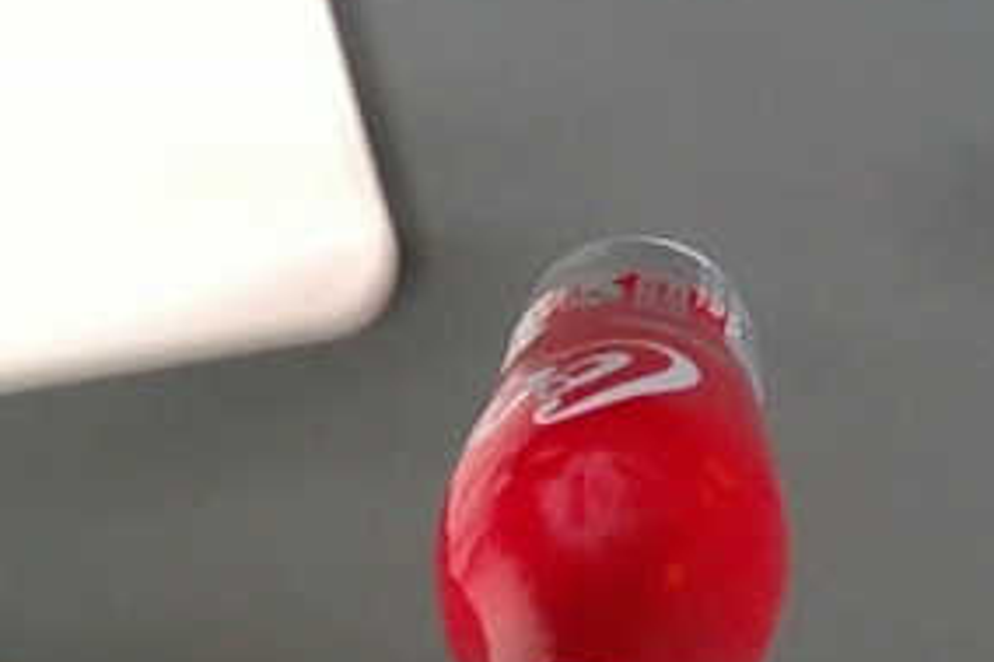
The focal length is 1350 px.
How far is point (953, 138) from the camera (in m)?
0.477
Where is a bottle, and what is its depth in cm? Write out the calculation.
Pixel: (614, 530)
Endpoints: (449, 635), (771, 635)
Apparent size = 771 - 449 = 322 px
Physical size: about 4.3 cm
Distance = focal length * physical size / apparent size = 1350 * 4.3 / 322 = 18.0 cm
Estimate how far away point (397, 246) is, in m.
0.498
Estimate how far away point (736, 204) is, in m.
0.488
